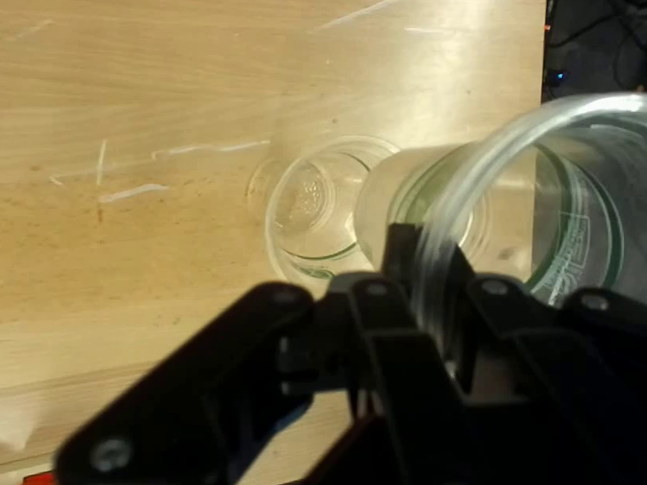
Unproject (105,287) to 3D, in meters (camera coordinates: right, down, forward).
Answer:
(-0.141, 0.029, 0.377)

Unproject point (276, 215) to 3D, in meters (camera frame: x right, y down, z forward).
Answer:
(-0.033, -0.019, 0.406)

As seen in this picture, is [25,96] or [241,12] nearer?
[25,96]

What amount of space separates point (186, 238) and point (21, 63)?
14.0 centimetres

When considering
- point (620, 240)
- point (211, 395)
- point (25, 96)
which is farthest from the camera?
point (25, 96)

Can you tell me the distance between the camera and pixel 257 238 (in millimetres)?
405

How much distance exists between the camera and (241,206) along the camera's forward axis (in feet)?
1.300

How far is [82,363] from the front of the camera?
0.384 meters

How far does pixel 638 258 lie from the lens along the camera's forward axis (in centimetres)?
22.5

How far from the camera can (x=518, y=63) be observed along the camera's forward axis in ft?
1.455

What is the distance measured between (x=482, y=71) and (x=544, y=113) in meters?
0.291

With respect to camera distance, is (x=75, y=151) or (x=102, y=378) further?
(x=102, y=378)

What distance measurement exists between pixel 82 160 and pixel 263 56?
0.432ft

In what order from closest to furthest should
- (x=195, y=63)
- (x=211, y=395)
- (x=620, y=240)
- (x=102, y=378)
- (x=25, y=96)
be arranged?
(x=211, y=395), (x=620, y=240), (x=25, y=96), (x=195, y=63), (x=102, y=378)

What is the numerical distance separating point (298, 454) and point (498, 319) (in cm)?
4.8

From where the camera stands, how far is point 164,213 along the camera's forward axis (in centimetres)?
38.0

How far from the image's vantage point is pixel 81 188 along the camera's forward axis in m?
0.359

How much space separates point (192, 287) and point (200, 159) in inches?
3.45

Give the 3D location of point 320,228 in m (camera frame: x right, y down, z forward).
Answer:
(-0.002, -0.010, 0.420)

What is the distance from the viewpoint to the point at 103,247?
1.218 feet

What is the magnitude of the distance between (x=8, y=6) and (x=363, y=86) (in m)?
0.220

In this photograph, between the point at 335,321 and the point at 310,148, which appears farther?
the point at 310,148

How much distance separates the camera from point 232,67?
1.226 ft
